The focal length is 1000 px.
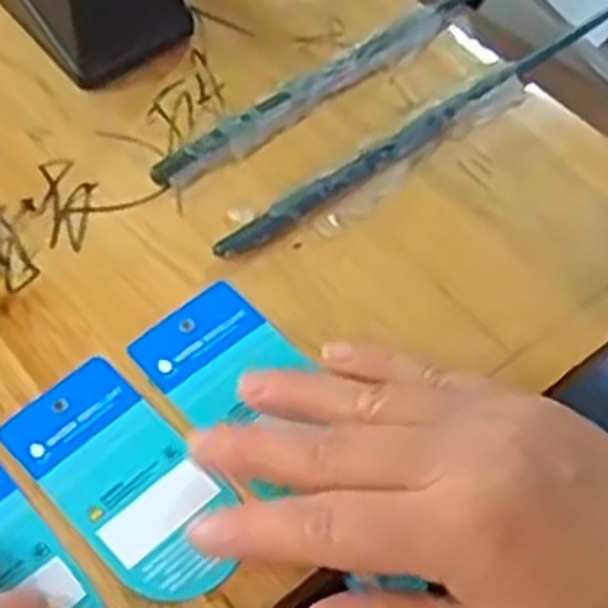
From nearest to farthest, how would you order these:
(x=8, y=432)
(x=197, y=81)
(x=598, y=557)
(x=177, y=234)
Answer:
1. (x=598, y=557)
2. (x=8, y=432)
3. (x=177, y=234)
4. (x=197, y=81)

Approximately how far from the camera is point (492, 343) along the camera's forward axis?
360 millimetres

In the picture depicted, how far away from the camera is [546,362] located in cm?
35.4

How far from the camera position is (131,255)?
0.39m

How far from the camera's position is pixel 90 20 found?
414 mm

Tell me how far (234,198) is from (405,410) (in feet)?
0.43

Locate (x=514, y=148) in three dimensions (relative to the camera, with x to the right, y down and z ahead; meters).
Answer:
(0.085, -0.062, 0.414)

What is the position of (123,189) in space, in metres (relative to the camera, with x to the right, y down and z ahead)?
(-0.073, -0.046, 0.405)

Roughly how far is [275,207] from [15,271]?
10.4cm

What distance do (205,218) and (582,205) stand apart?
0.15 m

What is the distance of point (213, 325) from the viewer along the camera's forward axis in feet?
1.20

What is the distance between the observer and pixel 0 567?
0.32m

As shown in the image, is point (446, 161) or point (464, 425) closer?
point (464, 425)

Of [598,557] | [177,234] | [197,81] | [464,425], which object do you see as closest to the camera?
[598,557]

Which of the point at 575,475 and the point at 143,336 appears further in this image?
the point at 143,336

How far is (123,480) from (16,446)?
41 millimetres

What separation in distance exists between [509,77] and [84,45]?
17.7 cm

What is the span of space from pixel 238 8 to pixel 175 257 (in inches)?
5.68

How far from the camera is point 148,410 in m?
0.35

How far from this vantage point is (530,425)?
1.013 ft

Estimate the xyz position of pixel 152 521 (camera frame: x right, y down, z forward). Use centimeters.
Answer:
(-5.0, 7.2, 32.4)

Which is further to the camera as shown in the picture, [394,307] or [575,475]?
[394,307]

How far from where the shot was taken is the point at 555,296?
14.78 inches
